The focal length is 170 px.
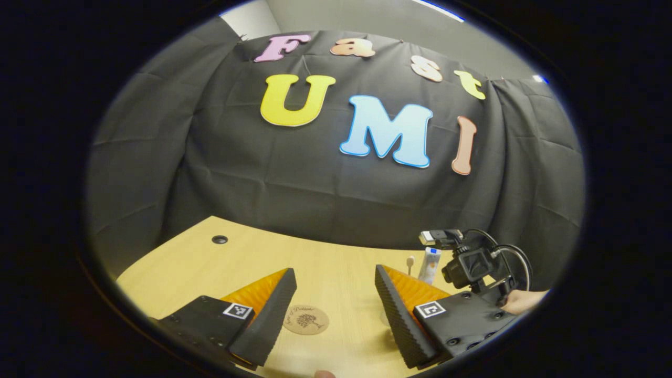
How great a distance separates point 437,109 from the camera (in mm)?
666

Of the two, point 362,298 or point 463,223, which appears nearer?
point 362,298

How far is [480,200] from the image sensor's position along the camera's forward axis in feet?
2.394

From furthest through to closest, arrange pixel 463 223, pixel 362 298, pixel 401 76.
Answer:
pixel 463 223, pixel 401 76, pixel 362 298

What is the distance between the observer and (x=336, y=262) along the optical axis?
553 millimetres

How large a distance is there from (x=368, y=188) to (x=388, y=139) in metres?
0.273

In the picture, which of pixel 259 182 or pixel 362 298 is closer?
pixel 362 298

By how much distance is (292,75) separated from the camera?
0.671 metres

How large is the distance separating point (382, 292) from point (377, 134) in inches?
29.10

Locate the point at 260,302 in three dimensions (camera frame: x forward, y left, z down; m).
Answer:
(0.076, 0.048, 0.078)

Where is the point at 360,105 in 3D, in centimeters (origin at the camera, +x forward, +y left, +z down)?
(68.8, -11.6, -47.0)

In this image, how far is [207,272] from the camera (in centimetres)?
31.1

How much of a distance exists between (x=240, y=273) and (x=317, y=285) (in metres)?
0.225

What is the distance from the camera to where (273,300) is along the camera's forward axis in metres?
0.082

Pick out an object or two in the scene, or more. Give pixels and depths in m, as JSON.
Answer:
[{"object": "coaster", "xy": [305, 319], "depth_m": 0.270}]

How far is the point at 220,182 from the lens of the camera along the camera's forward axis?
0.738m

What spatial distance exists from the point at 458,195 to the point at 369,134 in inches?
23.45

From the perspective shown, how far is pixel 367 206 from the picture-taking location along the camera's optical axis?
76.8 centimetres
